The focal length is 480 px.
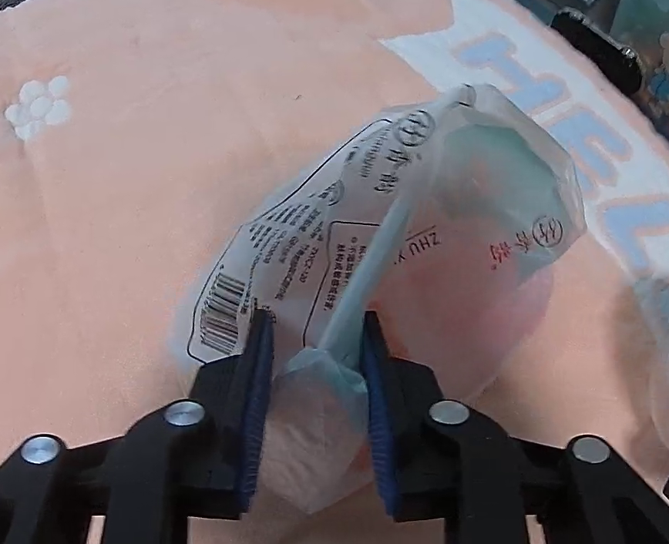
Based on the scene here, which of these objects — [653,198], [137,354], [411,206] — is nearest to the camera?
[411,206]

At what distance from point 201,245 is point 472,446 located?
0.12m

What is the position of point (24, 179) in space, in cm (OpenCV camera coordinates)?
(-13.6, -3.7, 17.3)

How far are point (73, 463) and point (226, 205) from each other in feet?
0.40

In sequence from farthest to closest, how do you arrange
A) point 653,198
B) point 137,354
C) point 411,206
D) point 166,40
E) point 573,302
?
point 166,40
point 653,198
point 573,302
point 137,354
point 411,206

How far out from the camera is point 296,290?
0.12m

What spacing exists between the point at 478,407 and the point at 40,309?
0.16m

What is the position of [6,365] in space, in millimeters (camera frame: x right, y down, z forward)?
(-115, 38, 138)

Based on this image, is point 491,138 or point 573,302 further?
point 573,302

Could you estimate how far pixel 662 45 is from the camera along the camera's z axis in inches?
22.14

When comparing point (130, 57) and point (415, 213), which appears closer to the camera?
point (415, 213)

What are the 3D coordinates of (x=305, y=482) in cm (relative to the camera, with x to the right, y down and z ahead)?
(-0.7, 5.7, 12.0)

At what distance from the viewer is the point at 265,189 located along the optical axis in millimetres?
181

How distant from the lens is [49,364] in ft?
0.46

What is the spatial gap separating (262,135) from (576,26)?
28.66 inches

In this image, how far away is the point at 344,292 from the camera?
114 mm

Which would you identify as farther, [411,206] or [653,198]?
[653,198]

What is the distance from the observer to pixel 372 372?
0.10 m

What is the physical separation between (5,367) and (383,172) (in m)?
0.14

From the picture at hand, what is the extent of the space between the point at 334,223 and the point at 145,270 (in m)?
0.08

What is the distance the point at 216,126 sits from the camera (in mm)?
194

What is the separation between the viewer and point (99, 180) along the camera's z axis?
0.18 meters

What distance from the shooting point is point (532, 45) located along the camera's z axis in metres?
0.24
